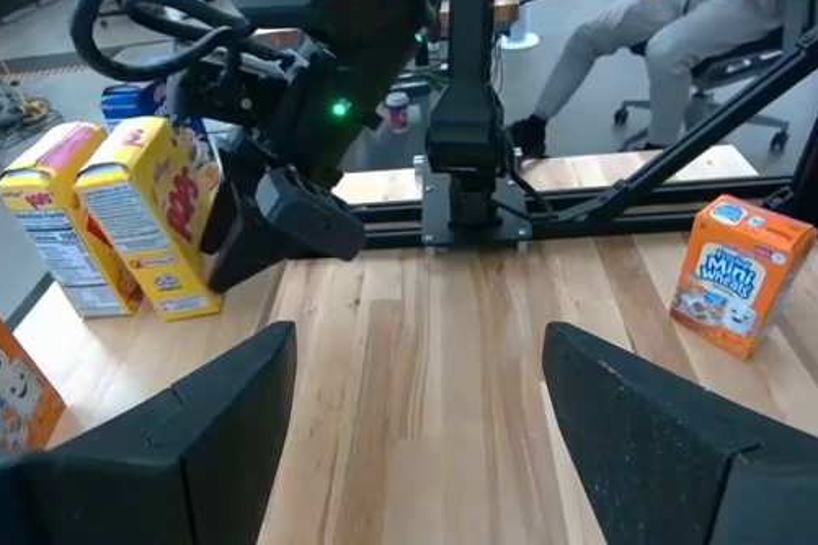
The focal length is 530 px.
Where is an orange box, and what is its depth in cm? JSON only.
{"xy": [751, 243], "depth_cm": 40.9}
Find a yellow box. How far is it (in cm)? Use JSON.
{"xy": [36, 180], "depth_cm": 32.1}
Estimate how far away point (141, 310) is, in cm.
39.8
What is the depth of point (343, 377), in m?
0.509
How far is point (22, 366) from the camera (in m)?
0.299
